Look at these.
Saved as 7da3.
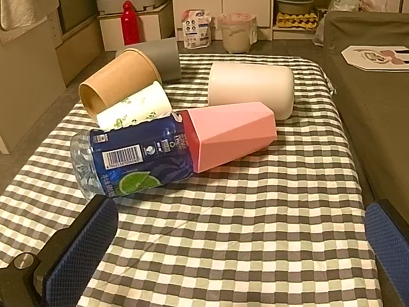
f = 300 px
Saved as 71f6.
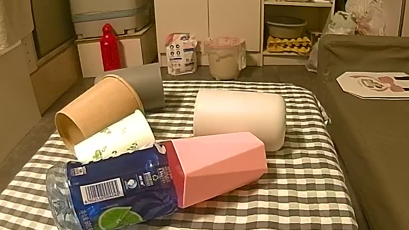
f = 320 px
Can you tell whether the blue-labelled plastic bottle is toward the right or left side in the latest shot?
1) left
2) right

1)

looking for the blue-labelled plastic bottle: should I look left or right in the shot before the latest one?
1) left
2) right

1)

